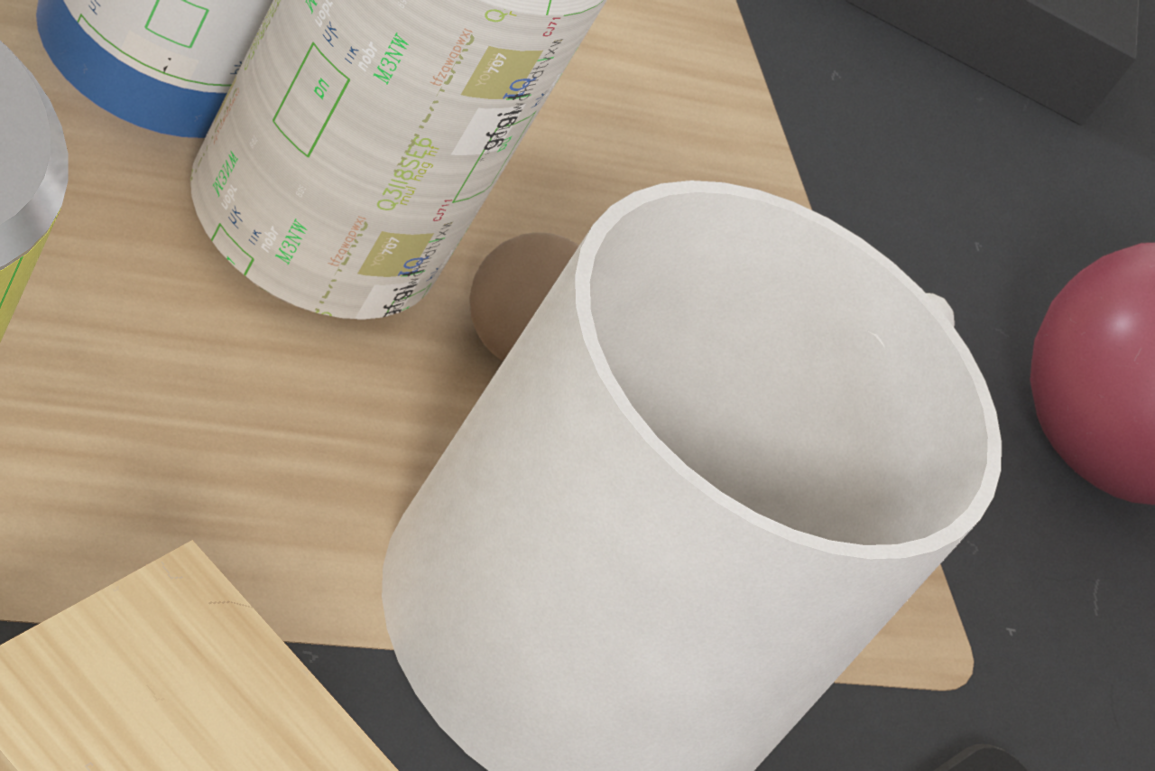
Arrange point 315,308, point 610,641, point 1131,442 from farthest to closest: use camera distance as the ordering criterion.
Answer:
point 1131,442 → point 315,308 → point 610,641

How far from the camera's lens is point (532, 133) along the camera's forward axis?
65.8 cm

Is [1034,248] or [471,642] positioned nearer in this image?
[471,642]

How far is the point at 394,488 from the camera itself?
56.0 centimetres

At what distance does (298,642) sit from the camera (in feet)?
1.71

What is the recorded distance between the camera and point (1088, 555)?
649 mm

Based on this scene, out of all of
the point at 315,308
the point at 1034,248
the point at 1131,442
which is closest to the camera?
the point at 315,308

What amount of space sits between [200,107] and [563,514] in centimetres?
16.3

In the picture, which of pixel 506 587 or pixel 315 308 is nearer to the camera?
pixel 506 587

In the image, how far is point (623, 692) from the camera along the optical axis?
497 millimetres

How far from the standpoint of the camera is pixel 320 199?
0.55 metres

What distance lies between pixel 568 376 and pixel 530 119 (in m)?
0.09

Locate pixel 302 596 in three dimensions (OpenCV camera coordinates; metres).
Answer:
(-0.055, 0.042, 0.530)

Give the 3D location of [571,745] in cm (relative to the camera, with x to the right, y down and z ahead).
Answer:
(-0.1, 6.9, 51.0)

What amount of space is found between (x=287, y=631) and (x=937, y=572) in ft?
0.56

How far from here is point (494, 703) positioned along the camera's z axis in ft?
1.68

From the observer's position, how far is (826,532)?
0.56 meters

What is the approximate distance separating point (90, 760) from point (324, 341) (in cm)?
17.8

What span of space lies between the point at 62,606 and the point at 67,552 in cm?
1.3

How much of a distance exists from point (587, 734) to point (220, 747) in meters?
0.10

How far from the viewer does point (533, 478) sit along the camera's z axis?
0.49 metres

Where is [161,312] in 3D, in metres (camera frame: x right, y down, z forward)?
(-0.088, -0.015, 0.562)
